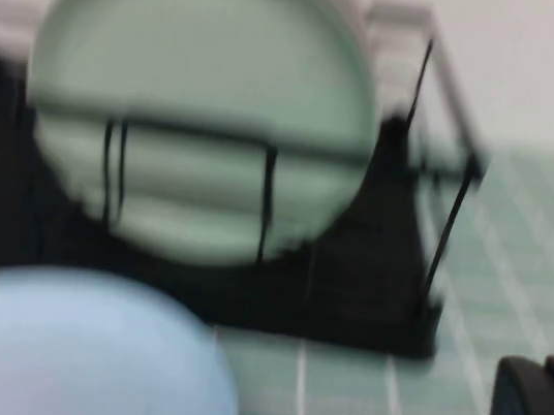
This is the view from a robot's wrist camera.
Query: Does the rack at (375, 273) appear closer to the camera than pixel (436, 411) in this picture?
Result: no
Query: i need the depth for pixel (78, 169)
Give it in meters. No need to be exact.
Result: 0.36 meters
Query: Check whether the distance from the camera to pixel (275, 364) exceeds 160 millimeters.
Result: yes
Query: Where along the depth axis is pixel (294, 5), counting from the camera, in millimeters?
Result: 323 millimeters
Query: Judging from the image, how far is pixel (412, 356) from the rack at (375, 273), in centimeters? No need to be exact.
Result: 6 centimeters
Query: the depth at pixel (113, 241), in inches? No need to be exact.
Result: 15 inches
